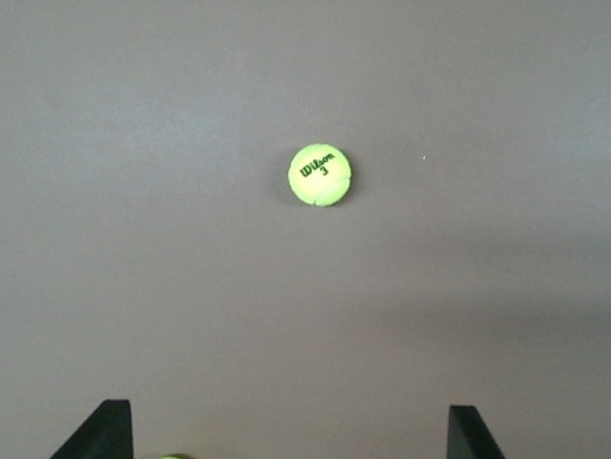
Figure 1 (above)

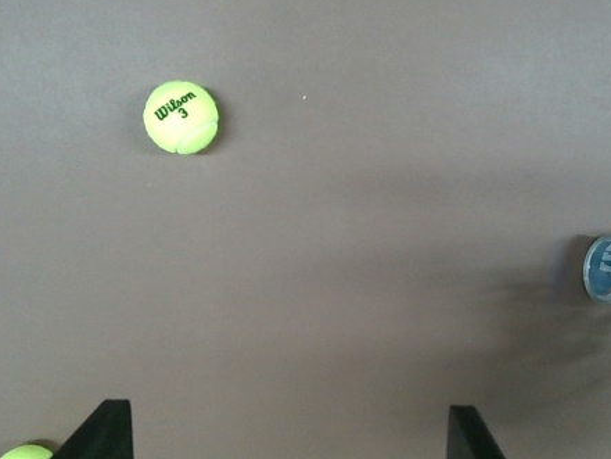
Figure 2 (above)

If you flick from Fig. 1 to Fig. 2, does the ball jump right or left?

Left

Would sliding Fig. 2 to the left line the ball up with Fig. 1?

No

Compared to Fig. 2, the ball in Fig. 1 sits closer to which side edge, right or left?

Right

